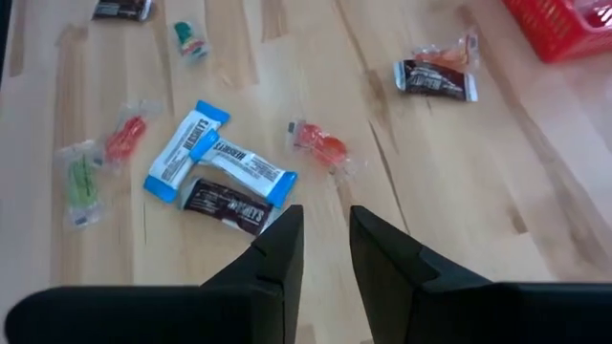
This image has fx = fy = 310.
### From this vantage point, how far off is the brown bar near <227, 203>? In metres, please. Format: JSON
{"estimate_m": 0.251}

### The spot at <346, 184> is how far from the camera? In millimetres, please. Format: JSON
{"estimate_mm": 257}

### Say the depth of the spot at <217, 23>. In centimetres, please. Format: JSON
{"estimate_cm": 33.0}

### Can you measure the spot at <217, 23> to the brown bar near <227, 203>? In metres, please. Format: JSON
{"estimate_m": 0.202}

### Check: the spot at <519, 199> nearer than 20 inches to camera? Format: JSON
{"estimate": true}

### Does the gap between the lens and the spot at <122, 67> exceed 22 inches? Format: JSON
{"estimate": false}

